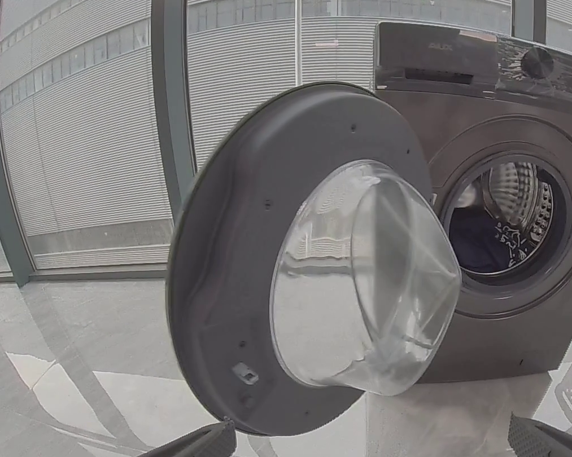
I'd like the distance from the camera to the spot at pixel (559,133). Approximately 0.395 metres
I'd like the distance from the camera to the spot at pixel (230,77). Approximately 1.234 metres
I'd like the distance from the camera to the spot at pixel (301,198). Approximately 0.261 metres
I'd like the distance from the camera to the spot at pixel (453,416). Approximately 0.541 metres
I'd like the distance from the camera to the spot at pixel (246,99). Approximately 1.252 metres
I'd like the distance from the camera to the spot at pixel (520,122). Approximately 0.414 metres
